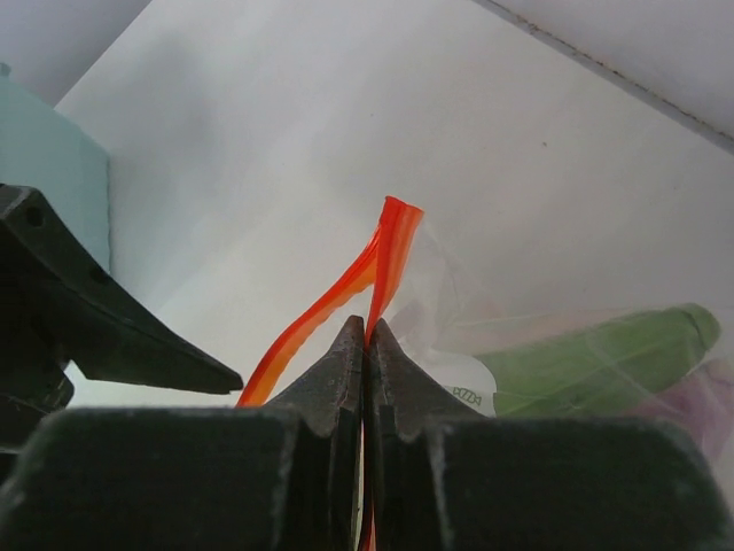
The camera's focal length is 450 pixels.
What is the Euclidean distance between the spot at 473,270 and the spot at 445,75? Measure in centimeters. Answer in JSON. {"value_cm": 18.2}
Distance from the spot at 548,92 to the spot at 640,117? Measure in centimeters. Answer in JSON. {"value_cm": 7.1}
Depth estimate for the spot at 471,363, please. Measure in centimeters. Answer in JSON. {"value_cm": 32.5}
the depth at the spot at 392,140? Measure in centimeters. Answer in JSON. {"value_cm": 39.7}
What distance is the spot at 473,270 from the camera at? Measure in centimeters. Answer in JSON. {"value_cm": 34.5}
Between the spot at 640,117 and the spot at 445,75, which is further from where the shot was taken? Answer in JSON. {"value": "spot at 445,75"}
